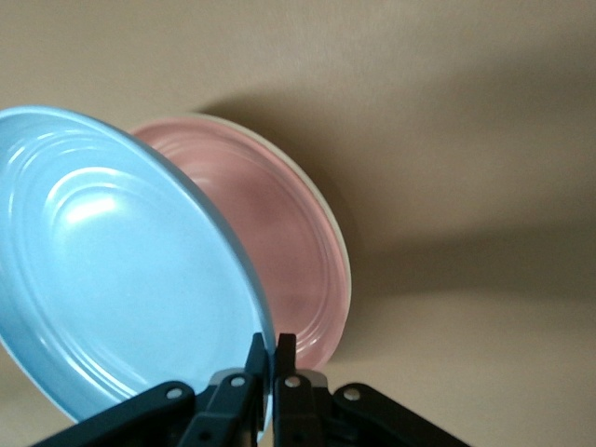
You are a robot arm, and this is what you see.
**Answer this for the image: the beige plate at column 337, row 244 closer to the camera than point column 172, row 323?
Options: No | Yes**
No

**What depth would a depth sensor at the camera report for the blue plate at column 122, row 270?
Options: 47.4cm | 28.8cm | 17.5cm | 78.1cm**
17.5cm

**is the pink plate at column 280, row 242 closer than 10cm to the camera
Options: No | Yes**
No

